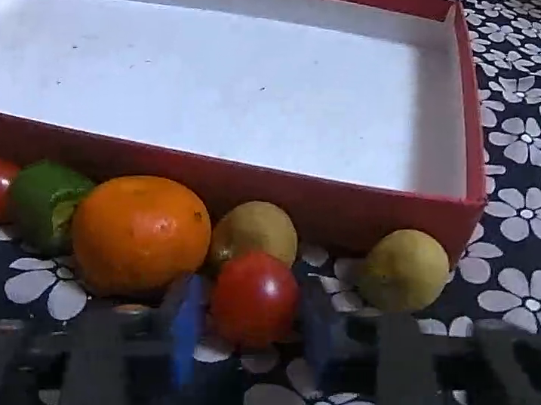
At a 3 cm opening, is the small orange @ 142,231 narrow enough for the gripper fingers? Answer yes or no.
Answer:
No
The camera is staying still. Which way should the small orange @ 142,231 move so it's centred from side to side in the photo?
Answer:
Right
